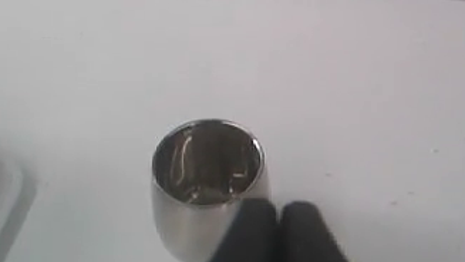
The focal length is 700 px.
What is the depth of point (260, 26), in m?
0.654
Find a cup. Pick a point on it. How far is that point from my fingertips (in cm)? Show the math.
Where the fingertips would meet: pixel (275, 251), depth ≈ 12.0 cm
Cup: pixel (209, 167), depth ≈ 47.7 cm
Forward = object depth − fingertip depth = 47.7 − 12.0 = 35.7 cm
Right of the fingertips ≈ -4.6 cm
Down from the fingertips ≈ 3.8 cm
Distance = √(forward² + right² + down²) = √(35.7² + (-4.6)² + 3.8²) = 36.2 cm
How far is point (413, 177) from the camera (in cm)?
52.6
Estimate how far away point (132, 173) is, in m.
0.528
